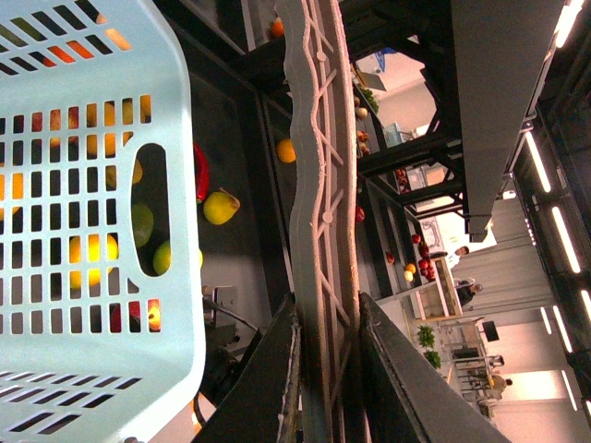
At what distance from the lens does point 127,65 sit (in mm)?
277

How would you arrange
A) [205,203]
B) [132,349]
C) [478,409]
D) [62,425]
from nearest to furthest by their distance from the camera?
[478,409], [62,425], [132,349], [205,203]

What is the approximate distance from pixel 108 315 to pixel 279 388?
0.790 feet

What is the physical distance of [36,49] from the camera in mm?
258

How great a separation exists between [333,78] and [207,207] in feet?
2.350

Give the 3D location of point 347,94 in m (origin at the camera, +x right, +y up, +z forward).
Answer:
(0.014, 0.035, 0.099)

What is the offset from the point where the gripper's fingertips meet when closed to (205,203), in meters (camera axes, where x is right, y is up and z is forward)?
(-0.202, 0.069, 0.690)

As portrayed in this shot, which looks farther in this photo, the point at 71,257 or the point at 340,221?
the point at 71,257

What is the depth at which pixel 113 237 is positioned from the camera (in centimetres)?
29.8

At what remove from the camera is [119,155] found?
0.283 metres

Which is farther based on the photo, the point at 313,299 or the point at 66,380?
the point at 66,380

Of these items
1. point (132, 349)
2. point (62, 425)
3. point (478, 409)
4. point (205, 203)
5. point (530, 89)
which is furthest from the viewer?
point (205, 203)

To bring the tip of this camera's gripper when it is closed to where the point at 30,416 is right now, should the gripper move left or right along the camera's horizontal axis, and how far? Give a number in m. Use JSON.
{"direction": "left", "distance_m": 0.155}

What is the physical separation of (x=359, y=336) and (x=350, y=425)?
0.020 meters

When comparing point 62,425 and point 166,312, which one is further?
point 166,312

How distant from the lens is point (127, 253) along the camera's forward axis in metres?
0.283

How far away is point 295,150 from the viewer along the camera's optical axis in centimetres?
9.6

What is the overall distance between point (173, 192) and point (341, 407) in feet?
0.819

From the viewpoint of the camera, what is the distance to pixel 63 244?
28.3cm

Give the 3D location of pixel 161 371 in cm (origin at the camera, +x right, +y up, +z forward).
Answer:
(-9.3, -10.1, 25.3)

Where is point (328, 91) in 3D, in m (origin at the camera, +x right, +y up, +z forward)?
(0.009, 0.036, 0.099)

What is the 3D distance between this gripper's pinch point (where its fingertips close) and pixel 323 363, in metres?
0.023

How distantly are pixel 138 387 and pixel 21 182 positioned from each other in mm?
187

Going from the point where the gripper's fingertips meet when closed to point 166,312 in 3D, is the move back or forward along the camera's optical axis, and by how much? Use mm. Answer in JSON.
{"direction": "forward", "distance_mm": 163}

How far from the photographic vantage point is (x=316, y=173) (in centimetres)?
9.1

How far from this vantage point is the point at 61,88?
287 mm

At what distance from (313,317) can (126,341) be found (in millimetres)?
227
